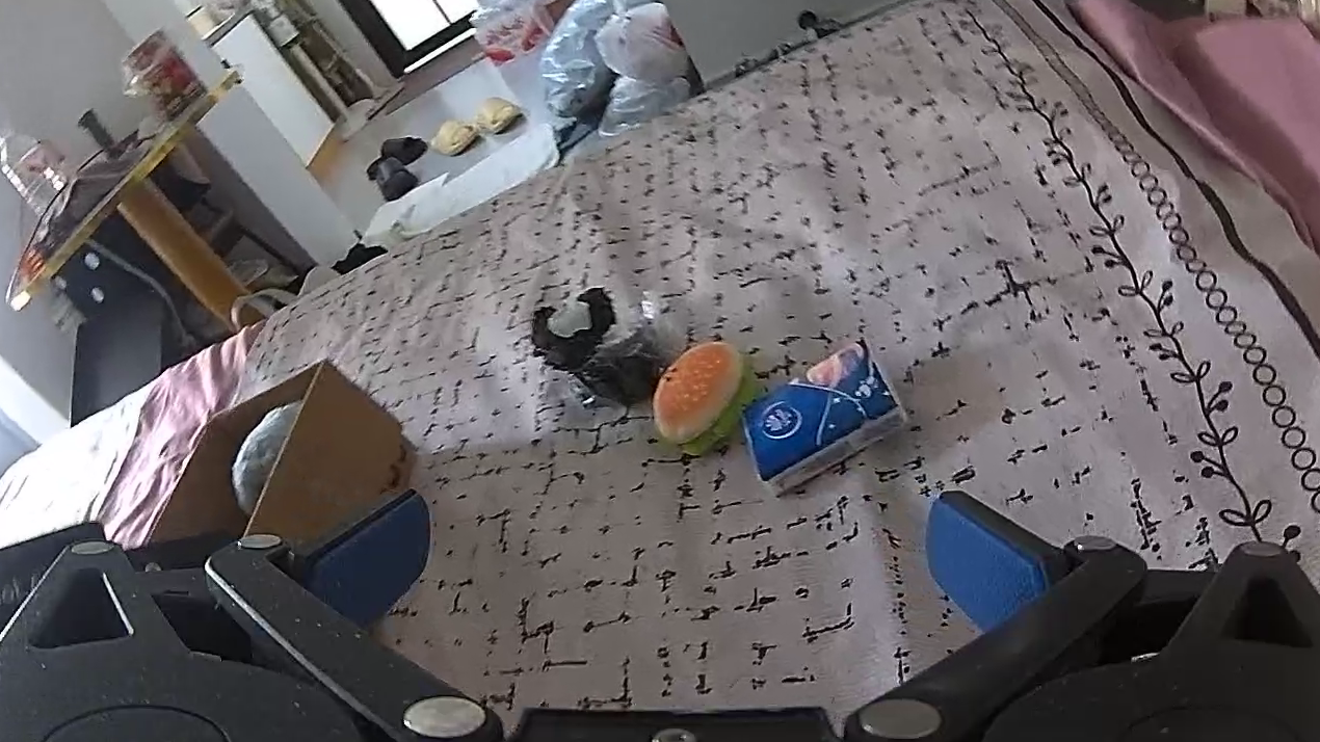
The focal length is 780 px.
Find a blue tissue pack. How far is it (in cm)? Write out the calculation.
Position in the image: (828, 413)
Opposite edges: (753, 456), (886, 378)
Span in the image = √((886 - 753)² + (456 - 378)²) = 154 px
Physical span ≈ 6.8 cm
Distance = focal length × physical span / span in the image = 780 × 6.8 / 154 = 34.4 cm
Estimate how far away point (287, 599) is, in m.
0.073
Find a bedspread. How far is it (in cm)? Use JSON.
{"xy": [1106, 328], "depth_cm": 30.7}
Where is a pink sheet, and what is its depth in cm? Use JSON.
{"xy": [1267, 99], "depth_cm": 33.4}
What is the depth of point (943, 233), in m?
0.396
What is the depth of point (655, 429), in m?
0.414
